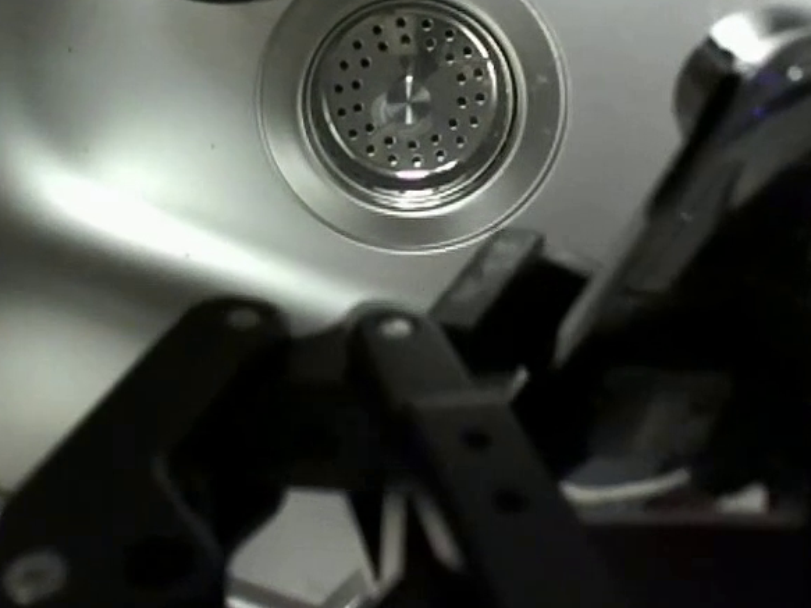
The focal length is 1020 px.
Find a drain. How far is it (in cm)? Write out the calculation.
Position in the image: (408, 91)
Edges: (260, 99), (564, 99)
Size in pixels = 564 - 260 = 304 px
Physical size ≈ 11.7 cm
Distance from the camera = focal length · physical size / size in pixels = 1020 · 11.7 / 304 = 39.3 cm
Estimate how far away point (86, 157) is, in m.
0.41
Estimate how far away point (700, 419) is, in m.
0.13
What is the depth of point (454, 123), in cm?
39.4
